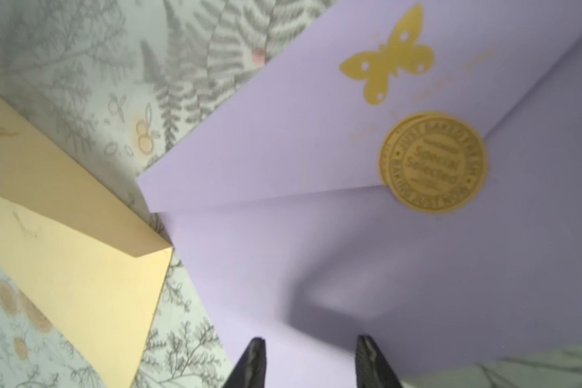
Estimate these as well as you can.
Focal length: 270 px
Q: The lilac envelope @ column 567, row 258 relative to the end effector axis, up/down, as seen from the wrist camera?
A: up: 1.7 inches
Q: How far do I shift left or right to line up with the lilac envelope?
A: right: 2.6 inches
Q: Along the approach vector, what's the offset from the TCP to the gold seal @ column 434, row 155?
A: 0.4 inches
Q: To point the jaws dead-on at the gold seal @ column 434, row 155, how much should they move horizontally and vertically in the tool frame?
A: right: 1.3 inches and up: 2.5 inches
